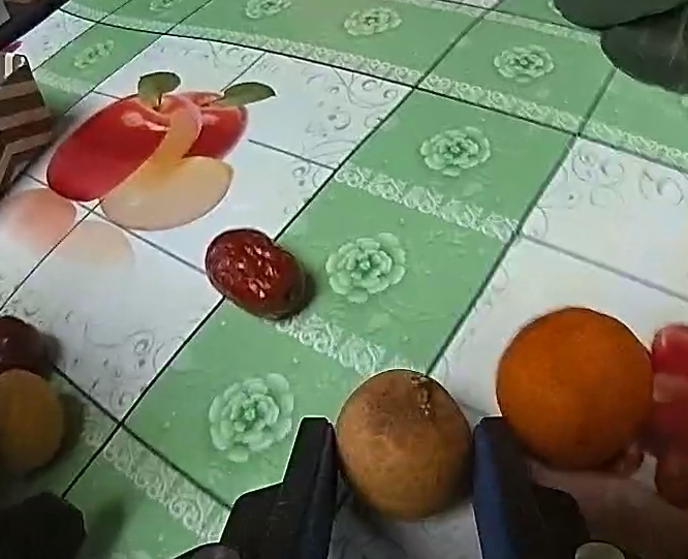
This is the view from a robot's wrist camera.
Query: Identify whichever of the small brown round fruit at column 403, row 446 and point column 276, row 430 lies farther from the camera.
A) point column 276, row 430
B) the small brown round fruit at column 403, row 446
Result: A
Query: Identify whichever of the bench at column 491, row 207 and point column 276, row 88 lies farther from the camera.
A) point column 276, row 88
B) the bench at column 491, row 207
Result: A
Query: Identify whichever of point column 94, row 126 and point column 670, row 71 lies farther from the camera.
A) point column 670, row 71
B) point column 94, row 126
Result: B
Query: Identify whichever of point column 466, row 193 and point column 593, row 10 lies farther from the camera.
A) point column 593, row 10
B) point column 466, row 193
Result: A
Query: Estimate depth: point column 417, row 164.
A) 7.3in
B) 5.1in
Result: A
